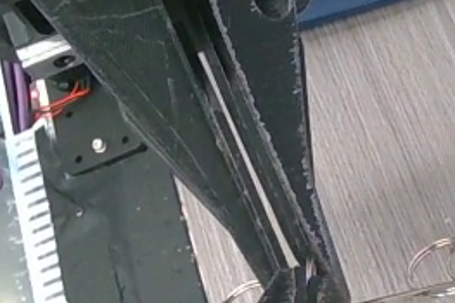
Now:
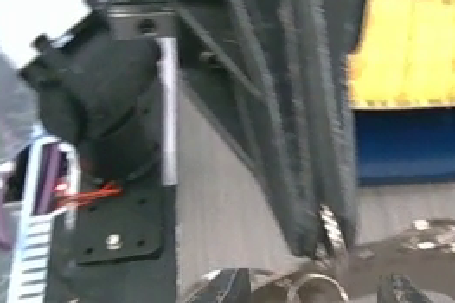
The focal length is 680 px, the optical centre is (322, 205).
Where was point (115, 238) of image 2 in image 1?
[99, 140]
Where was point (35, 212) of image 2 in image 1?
[17, 130]
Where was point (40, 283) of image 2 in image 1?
[43, 201]
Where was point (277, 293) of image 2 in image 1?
moved
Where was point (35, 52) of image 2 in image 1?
out of view
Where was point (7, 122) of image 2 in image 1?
out of view
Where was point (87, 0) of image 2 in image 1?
out of view
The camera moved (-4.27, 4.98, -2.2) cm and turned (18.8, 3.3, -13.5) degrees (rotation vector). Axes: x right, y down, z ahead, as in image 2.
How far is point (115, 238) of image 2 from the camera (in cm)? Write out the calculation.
In image 1: (99, 140)
Lens distortion: small
With the camera's turn undone = (99, 140) rotated by (-18.8, -3.3, 13.5) degrees = (48, 308)
Parallax in y = 308 - 238 = 70 px
Pixels from centre = 308 - 205 = 103 px
Depth = (focal length * move down - pixels from centre * move ahead) / parallax = (680 * 4.98 - 103 * (-2.2)) / 70 = (3386.4 - (-226.6)) / 70 = 3613 / 70 = 51.6 cm
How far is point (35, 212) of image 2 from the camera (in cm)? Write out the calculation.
In image 1: (17, 130)
Lens distortion: small
With the camera's turn undone = (17, 130) rotated by (-18.8, -3.3, 13.5) degrees = (-31, 278)
Parallax in x = -31 - 35 = -66 px
Pixels from centre = -31 - 322 = -353 px
Depth = (focal length * move right - pixels from centre * move ahead) / parallax = (680 * (-4.27) - (-353) * (-2.2)) / (-66) = (-2903.6 - 776.6) / (-66) = -3680.2 / (-66) = 55.8 cm
